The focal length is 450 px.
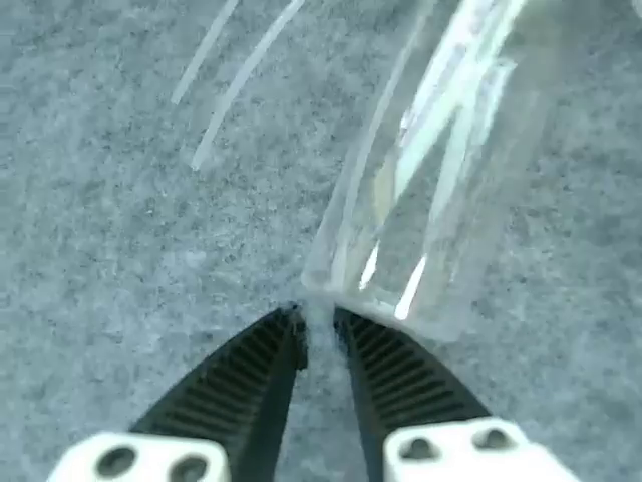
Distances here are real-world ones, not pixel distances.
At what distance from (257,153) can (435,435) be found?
3.95 inches

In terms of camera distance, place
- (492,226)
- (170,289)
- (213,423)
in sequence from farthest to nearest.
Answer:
(170,289) → (492,226) → (213,423)

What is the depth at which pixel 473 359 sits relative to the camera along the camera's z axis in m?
0.127

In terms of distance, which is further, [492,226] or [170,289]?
[170,289]

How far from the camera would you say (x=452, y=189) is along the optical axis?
131 millimetres

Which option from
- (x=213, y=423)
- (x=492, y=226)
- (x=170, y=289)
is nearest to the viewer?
(x=213, y=423)

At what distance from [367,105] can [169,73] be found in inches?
2.76

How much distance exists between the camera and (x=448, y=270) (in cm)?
13.0

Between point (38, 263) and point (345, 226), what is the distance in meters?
0.112

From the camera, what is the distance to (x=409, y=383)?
95mm

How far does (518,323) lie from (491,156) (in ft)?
0.156

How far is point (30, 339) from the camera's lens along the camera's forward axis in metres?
0.161

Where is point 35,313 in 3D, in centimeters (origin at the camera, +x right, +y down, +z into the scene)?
(-10.1, 2.6, 16.2)

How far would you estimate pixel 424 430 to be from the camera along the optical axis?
7.9 cm

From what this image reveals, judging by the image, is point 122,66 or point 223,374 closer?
point 223,374

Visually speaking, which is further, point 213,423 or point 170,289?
point 170,289

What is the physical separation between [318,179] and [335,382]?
62 mm

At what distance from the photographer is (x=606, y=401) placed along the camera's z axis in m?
0.119

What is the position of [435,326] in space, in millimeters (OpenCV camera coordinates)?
(33, 24, 128)

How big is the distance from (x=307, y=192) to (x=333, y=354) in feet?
0.164

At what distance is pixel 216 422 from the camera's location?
0.087m

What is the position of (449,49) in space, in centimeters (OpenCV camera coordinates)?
(3.8, -5.6, 13.4)

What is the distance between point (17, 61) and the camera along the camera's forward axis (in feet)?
0.562
